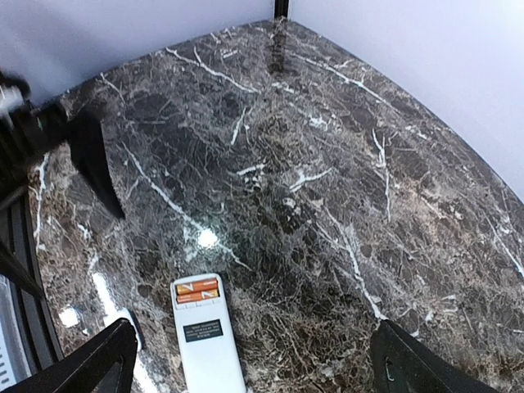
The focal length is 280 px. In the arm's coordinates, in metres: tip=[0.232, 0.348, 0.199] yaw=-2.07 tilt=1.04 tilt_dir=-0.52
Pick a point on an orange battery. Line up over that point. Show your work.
Orange battery: at (208, 284)
Going straight down, the gripper lands at: (250, 355)
Error right in the image ≈ -0.043 m
Error up in the image ≈ 0.071 m
Image right, in the arm's axes = (cos(yaw), sin(yaw)) = (cos(-2.07), sin(-2.07)) = (-0.479, -0.878)
Image up, in the arm's axes = (-sin(yaw), cos(yaw)) = (0.878, -0.479)
Move = error right × image right + error up × image up = -0.043 × (-0.479, -0.878) + 0.071 × (0.878, -0.479) = (0.083, 0.004) m
New position = tip + move = (0.232, 0.348) + (0.083, 0.004) = (0.315, 0.352) m
Length of the move = √(0.083² + 0.004²) = 0.083 m
Lined up already (within 0.02 m)? 0.083 ≥ 0.02, so no
